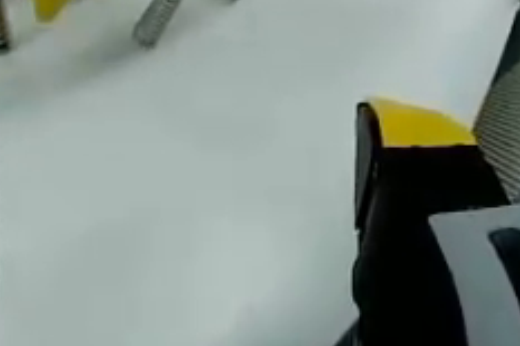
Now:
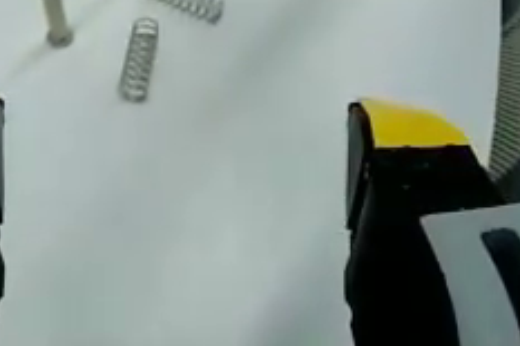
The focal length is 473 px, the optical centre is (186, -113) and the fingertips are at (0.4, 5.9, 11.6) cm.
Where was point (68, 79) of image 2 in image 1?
[96, 20]
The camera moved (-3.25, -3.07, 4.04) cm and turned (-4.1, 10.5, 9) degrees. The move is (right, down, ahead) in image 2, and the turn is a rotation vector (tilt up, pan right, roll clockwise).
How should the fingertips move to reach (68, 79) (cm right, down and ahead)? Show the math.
Match in image 1: (96, 20)
Lens distortion: too large to triangulate
Depth ~ 23.9 cm
Right of the camera ~ -6.5 cm
Down from the camera ~ 10.5 cm
Offset = (right, down, depth) - fingertips = (-6.5, 10.5, 23.9) - (0.4, 5.9, 11.6) = (-6.9, 4.6, 12.3) cm
Between the fingers? no
